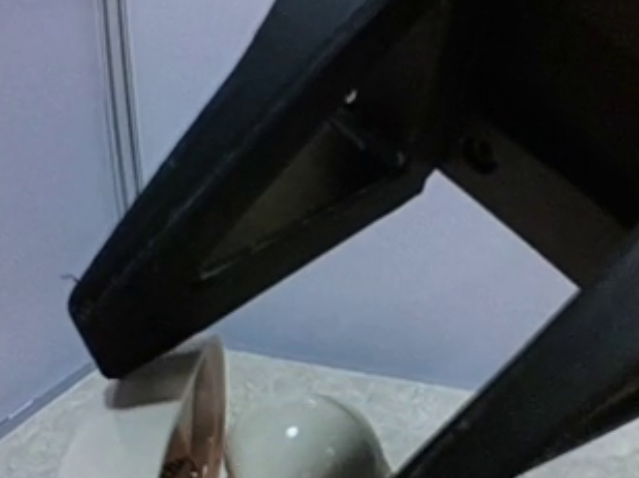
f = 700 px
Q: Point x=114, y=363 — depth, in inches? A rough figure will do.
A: roughly 3 in
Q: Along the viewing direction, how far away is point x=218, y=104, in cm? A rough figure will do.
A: roughly 7 cm
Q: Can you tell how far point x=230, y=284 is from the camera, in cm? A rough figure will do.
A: roughly 9 cm
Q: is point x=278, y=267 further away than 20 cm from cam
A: no
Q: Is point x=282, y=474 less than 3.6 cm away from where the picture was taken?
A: no
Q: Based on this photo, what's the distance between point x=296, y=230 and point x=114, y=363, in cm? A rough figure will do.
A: roughly 3 cm
